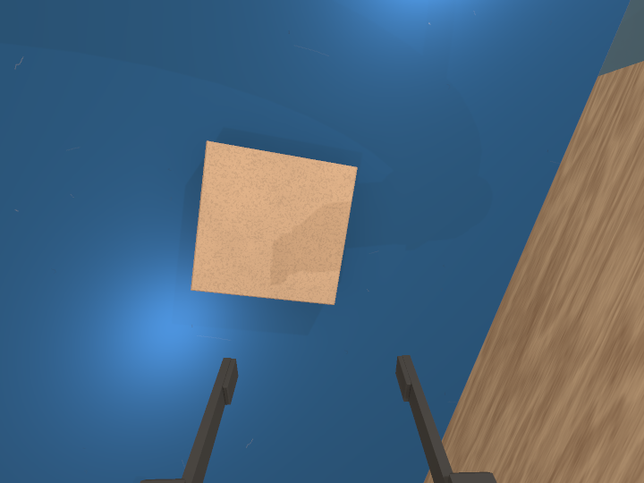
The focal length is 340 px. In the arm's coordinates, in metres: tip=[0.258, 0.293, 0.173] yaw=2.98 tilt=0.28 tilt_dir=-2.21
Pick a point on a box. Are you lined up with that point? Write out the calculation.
Box: pixel (271, 224)
Spot straight below the gripper: (300, 302)
Error right in the image ≈ -0.019 m
Error up in the image ≈ 0.060 m
Image right, in the arm's axes = (cos(yaw), sin(yaw)) = (cos(2.98), sin(2.98)) = (-0.987, 0.161)
Image up, in the arm's axes = (-sin(yaw), cos(yaw)) = (-0.161, -0.987)
Move = error right · image right + error up · image up = -0.019 · (-0.987, 0.161) + 0.060 · (-0.161, -0.987) = (0.009, -0.062) m
Target = tip + move = (0.258, 0.293) + (0.009, -0.062) = (0.267, 0.231) m
Length of the move = √(0.009² + (-0.062)²) = 0.063 m
Lined up (within 0.02 m)? 0.063 ≥ 0.02, so no
